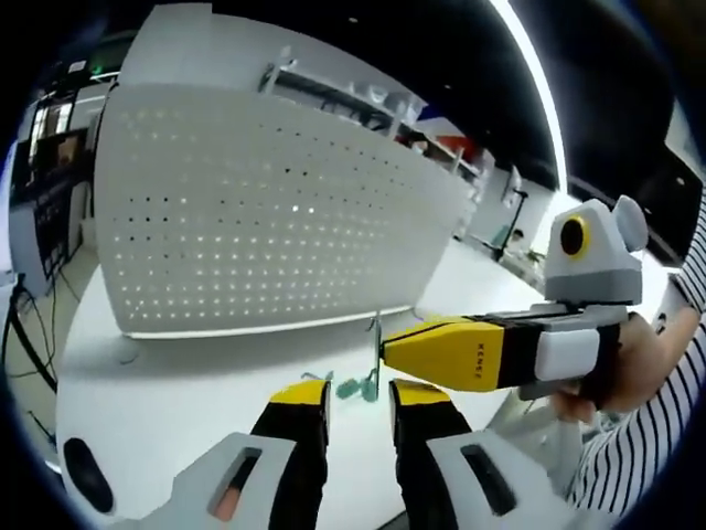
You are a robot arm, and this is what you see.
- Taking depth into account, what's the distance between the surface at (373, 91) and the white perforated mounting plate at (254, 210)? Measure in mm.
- It comes to 2723 millimeters.
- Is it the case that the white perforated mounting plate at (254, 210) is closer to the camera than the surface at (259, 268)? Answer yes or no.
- yes
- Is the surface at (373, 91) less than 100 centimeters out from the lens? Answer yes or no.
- no
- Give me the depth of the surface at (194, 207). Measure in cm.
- Somewhere near 23.2 centimeters.
